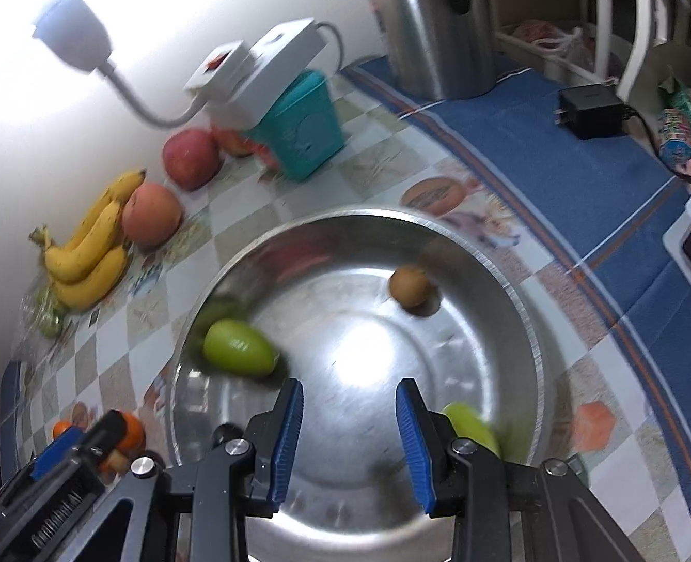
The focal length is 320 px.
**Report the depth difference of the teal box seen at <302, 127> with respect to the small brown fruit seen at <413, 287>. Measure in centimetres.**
6.6 cm

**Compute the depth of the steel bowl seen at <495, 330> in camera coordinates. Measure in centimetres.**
16.1 cm

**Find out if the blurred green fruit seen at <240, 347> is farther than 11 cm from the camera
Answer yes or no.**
yes

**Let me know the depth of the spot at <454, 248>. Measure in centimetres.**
17.6 cm

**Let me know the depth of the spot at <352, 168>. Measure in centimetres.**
27.7 cm

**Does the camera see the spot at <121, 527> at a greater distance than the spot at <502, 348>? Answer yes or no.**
no

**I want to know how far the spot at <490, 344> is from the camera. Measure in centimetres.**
16.4 cm

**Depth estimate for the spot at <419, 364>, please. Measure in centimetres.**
18.0 cm

